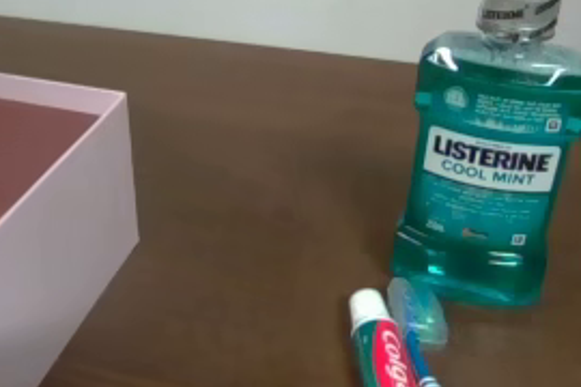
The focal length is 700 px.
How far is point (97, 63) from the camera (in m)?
0.603
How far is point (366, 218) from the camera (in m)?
0.422
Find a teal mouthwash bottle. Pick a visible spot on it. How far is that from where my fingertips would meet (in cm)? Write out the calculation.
Where the fingertips would meet: pixel (282, 378), depth: about 9.5 cm
Teal mouthwash bottle: pixel (508, 84), depth: about 29.7 cm
Forward = object depth - fingertip depth = 29.7 - 9.5 = 20.2 cm
Right of the fingertips: about 9.6 cm
Down from the fingertips: about -5.1 cm
Distance = sqrt(forward^2 + right^2 + down^2) = sqrt(20.2^2 + 9.6^2 + (-5.1)^2) = 22.9 cm
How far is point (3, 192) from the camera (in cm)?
39.8
